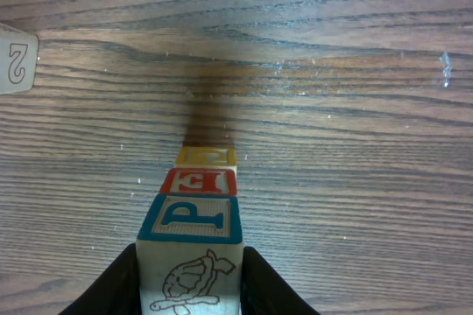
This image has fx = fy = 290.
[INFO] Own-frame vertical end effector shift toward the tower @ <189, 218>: up
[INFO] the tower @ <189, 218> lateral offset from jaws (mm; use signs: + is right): -3
